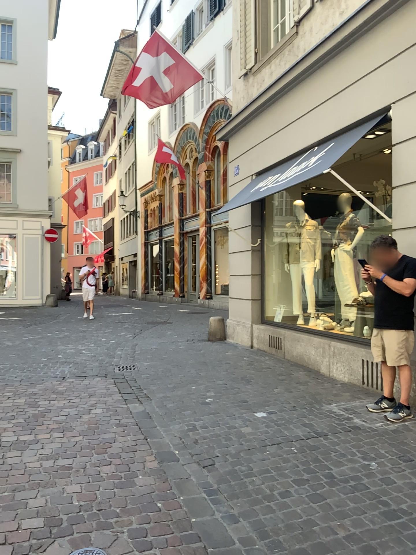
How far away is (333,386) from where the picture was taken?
4.99m

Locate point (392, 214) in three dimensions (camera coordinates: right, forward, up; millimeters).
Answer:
(1741, 4426, 581)

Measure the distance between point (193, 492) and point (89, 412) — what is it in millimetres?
1780

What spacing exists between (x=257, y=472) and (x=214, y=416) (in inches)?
45.6

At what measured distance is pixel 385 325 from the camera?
3902 mm

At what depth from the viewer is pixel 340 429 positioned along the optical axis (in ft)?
12.1

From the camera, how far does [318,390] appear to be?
482 cm

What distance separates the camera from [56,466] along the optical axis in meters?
3.06

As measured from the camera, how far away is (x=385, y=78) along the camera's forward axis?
4543 mm

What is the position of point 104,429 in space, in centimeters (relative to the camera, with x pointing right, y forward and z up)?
(-85, 379, -125)

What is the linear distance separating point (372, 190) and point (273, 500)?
3.09 meters

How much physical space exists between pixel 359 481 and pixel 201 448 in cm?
113

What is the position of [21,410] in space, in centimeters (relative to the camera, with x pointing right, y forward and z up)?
(-173, 430, -123)

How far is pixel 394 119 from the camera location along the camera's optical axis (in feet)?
14.4

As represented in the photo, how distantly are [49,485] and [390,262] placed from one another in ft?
10.1

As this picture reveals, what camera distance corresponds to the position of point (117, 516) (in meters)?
2.47

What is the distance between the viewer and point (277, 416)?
406 centimetres
